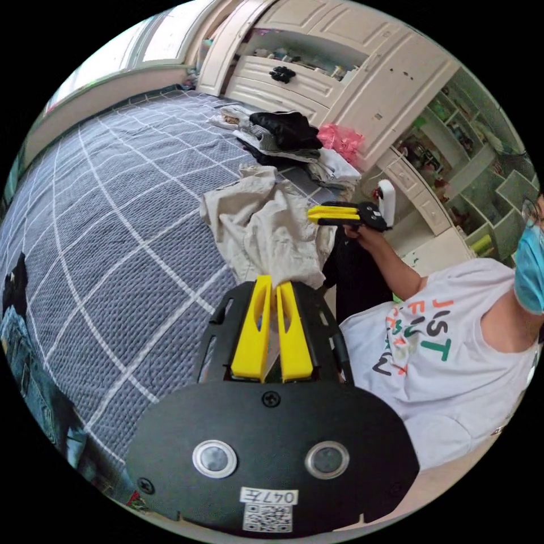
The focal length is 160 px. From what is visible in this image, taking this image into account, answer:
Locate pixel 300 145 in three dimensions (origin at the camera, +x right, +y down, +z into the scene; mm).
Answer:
(96, -507, 494)

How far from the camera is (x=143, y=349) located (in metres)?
0.179

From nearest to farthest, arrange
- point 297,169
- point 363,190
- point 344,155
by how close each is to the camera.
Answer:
1. point 297,169
2. point 344,155
3. point 363,190

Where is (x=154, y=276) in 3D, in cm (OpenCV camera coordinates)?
(-21.2, 0.0, 23.2)

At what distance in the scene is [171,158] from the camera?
37.3 centimetres

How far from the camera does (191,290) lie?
253 millimetres

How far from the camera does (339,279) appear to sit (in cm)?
51.1

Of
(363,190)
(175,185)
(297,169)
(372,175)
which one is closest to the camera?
(175,185)

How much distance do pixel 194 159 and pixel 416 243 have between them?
191.0cm

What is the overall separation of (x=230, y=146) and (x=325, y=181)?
439mm

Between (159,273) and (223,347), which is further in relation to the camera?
(159,273)

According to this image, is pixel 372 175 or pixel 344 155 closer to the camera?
pixel 344 155

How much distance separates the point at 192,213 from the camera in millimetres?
320

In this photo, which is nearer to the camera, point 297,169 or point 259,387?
point 259,387

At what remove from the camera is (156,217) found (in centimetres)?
28.1

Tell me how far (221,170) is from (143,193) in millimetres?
254

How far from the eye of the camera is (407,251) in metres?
1.294

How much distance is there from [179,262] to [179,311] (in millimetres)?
96

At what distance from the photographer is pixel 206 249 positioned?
30.1 centimetres

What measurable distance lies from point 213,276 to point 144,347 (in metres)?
0.172

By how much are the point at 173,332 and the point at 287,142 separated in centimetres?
64.6

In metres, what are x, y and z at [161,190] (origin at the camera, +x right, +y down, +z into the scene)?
(-0.292, -0.222, 0.312)

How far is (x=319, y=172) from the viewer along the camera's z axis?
0.616 meters
